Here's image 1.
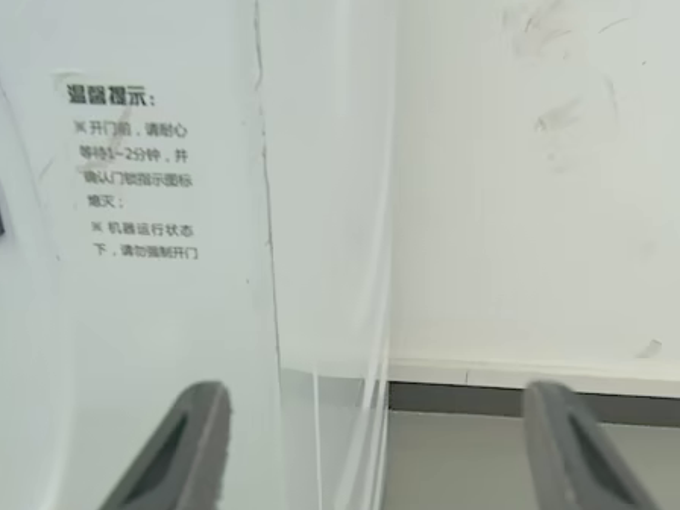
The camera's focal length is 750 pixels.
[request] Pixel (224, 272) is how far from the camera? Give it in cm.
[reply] Approx. 21.2 cm
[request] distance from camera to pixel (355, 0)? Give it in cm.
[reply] Approx. 36.2 cm
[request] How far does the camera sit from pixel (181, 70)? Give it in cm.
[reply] Approx. 19.2 cm
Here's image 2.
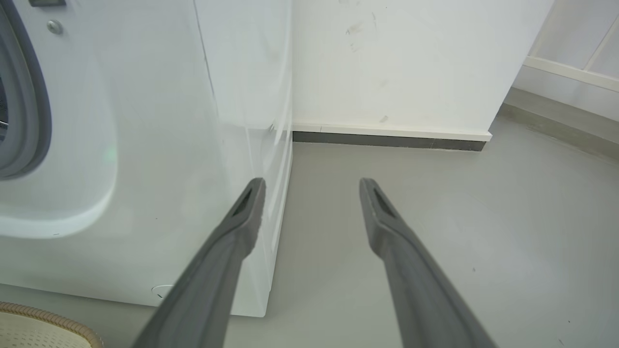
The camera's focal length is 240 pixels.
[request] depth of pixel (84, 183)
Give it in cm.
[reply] Approx. 23.3 cm
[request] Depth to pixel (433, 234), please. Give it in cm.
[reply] Approx. 58.1 cm
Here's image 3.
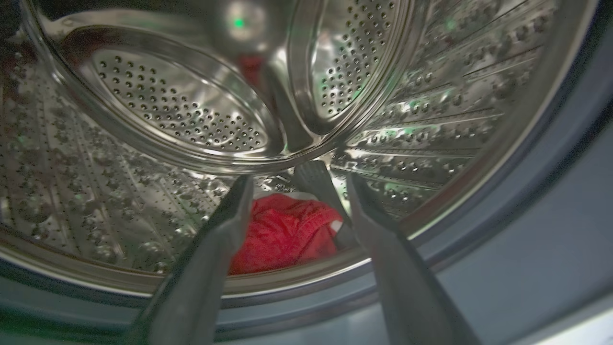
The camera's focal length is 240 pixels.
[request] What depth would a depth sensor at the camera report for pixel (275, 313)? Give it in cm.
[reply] Approx. 19.4 cm
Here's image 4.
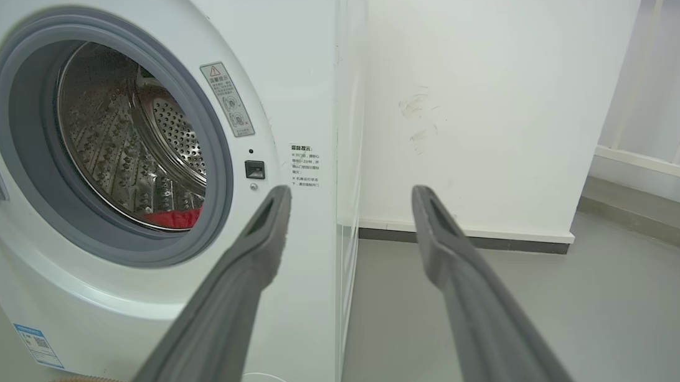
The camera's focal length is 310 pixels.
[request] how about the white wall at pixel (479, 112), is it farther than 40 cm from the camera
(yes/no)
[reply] Yes
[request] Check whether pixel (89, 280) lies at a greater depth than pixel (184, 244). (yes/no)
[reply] Yes
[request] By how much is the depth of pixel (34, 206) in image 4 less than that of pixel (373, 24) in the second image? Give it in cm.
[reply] 18.8 cm
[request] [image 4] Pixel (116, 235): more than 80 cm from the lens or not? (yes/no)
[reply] No
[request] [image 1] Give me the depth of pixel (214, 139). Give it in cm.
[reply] Approx. 19.8 cm
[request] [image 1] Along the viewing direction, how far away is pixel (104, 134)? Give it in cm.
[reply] Approx. 20.0 cm
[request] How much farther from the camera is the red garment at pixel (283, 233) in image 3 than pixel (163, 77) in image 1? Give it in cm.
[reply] 7.9 cm
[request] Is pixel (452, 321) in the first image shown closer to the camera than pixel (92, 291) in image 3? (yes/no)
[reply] No
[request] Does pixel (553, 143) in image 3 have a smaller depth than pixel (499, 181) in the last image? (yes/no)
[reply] Yes
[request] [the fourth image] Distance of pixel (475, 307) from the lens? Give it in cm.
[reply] Approx. 7.0 cm
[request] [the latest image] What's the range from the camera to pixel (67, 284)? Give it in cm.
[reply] Approx. 48.3 cm
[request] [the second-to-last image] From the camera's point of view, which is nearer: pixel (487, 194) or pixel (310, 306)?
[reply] Pixel (487, 194)
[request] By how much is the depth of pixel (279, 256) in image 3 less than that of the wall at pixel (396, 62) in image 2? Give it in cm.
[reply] 43.2 cm
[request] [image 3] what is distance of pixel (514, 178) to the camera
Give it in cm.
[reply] Approx. 15.9 cm
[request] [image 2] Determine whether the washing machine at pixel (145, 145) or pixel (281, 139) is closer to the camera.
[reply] The washing machine at pixel (145, 145)
